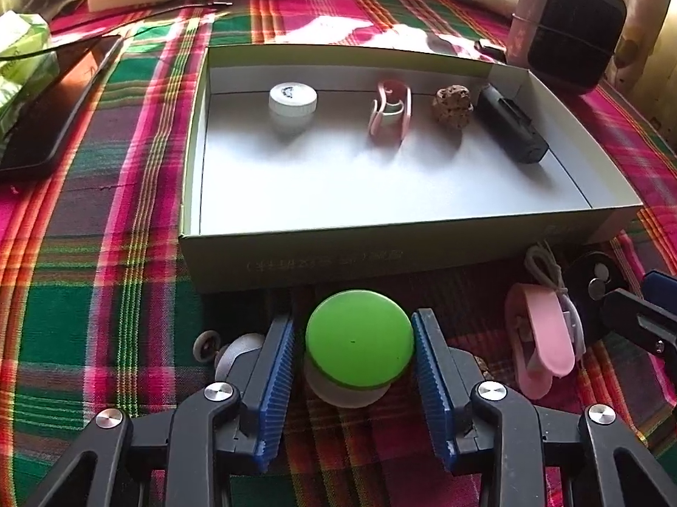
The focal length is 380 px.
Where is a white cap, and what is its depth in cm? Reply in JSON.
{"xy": [291, 101], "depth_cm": 19.6}
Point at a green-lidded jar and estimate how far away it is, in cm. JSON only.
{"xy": [358, 333], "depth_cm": 11.0}
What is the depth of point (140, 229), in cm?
15.2
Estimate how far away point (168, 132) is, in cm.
19.6
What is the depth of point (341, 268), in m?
0.142
